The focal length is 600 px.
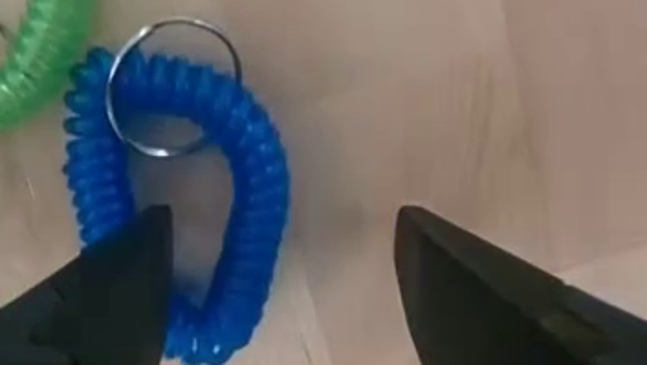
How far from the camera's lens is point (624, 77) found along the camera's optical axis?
124 millimetres

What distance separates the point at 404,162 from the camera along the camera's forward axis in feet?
0.388

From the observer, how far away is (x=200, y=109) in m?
0.097

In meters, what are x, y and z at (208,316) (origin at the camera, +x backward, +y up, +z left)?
(-0.108, -0.024, 0.021)

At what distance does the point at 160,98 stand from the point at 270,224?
0.029 m

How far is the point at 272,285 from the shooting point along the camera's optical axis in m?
0.119

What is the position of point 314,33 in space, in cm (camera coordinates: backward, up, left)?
(-10.9, 2.7, 0.2)

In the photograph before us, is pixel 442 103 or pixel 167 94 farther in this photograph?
pixel 442 103

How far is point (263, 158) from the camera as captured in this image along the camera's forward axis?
0.101 meters

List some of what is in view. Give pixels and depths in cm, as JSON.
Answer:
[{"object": "blue keychain", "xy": [198, 215], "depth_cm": 11.0}]

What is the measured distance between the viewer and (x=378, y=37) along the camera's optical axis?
11.2 cm

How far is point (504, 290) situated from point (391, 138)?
45 millimetres

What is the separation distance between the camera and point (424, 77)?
11.6cm

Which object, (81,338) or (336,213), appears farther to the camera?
(336,213)

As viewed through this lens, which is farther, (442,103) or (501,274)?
(442,103)

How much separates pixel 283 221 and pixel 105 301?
0.043 m

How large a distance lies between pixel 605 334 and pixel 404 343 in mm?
63

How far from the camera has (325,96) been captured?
0.112 m
